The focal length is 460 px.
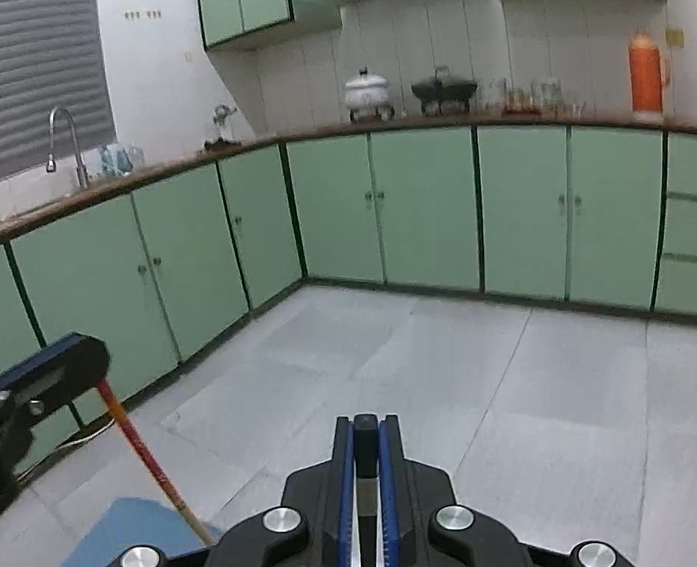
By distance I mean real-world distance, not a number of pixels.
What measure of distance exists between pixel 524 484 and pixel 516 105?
1427 millimetres

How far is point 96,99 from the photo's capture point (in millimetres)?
1802

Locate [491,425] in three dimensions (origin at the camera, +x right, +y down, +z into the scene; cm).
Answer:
(40.7, 40.3, 122.3)

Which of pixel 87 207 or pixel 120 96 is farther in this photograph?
pixel 120 96

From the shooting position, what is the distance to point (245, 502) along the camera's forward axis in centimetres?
108.9

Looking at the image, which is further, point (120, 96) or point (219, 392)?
point (120, 96)

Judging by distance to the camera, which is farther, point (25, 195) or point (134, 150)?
point (134, 150)

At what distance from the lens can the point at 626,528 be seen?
0.795m

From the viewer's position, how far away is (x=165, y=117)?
2156mm

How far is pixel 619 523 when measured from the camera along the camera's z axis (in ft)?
2.671

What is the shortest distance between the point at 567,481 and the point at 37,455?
1.615 meters

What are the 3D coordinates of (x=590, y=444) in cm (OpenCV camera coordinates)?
(65.5, 43.0, 106.9)

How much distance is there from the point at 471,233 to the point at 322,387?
87.9 centimetres

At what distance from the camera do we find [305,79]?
2.551 m

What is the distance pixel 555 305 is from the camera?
1795 millimetres

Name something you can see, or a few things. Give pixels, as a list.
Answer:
- blue mat (118, 544)
- black chopstick (367, 559)

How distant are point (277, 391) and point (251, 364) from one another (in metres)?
0.243

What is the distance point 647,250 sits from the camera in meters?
1.471
